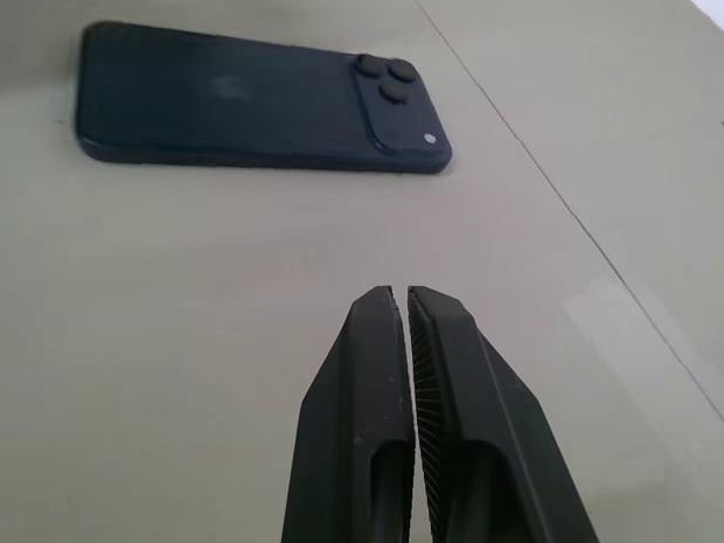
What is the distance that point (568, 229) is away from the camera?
243mm

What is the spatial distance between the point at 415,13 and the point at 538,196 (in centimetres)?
15.4

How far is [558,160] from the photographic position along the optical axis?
27.2cm

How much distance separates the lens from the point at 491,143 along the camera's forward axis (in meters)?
0.26

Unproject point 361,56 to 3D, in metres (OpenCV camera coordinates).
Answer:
(0.000, -0.112, 0.239)

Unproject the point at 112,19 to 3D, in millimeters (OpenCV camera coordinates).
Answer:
(-119, -121, 217)

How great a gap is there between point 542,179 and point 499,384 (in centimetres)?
21.8

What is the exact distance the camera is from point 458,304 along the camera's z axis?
85mm

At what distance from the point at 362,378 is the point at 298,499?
0.057 feet

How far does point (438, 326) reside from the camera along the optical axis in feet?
0.25

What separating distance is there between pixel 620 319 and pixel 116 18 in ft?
0.93

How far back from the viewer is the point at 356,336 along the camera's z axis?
7.3cm

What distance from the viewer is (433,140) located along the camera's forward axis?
22.7cm

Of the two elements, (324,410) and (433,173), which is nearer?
(324,410)

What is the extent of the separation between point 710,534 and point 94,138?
270mm

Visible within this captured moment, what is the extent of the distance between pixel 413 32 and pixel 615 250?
7.11 inches

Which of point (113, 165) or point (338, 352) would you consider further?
point (113, 165)

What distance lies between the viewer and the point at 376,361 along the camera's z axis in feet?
0.23

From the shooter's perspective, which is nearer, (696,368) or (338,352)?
(338,352)

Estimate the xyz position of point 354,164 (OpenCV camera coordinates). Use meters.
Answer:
(-0.003, -0.049, 0.210)

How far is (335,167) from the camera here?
0.21 meters
